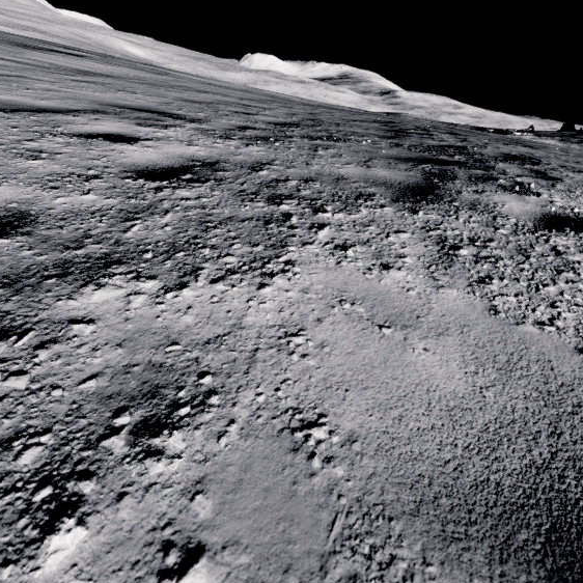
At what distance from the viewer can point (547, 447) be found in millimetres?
1089

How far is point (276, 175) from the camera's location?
9.81ft

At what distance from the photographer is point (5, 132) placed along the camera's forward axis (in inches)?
105

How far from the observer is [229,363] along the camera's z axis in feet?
3.75

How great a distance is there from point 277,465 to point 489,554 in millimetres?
526

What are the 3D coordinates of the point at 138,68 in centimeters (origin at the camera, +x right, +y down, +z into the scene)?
(-646, -939, 1331)

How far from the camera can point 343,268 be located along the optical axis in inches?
69.0

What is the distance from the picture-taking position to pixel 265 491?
0.84 metres

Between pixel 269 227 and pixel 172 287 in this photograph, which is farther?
pixel 269 227

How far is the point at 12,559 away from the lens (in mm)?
648

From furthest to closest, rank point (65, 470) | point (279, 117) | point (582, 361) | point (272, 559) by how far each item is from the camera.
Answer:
point (279, 117) → point (582, 361) → point (65, 470) → point (272, 559)

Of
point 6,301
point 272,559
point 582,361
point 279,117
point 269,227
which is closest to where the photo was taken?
point 272,559

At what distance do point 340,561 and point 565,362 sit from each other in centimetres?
125

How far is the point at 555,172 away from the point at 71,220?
5.92m

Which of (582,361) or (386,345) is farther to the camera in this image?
(582,361)

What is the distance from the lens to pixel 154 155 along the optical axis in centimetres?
296

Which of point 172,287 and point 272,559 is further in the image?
point 172,287

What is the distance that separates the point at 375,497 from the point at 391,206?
218 cm

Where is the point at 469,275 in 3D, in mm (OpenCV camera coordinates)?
(982, -94, 1890)

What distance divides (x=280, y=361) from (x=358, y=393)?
0.28 m

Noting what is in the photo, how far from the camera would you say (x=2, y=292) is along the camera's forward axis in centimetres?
124

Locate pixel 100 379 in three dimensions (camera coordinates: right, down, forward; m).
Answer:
(-0.60, 0.27, 1.01)

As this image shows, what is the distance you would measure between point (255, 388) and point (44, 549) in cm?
60
